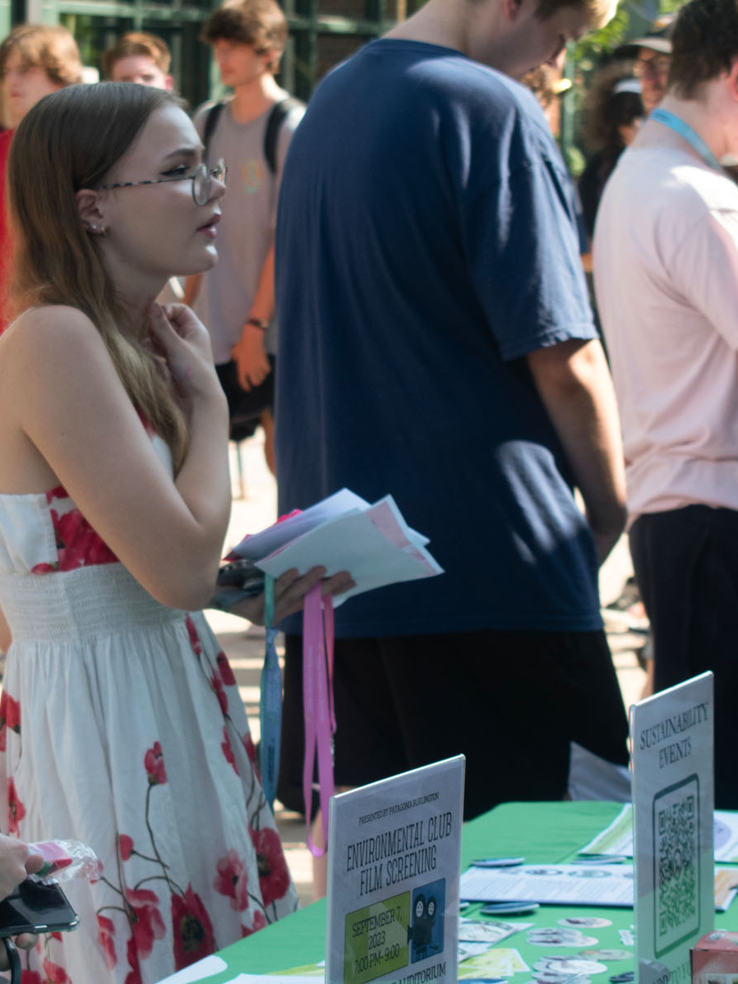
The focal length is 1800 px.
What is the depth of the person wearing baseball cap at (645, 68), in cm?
641.4
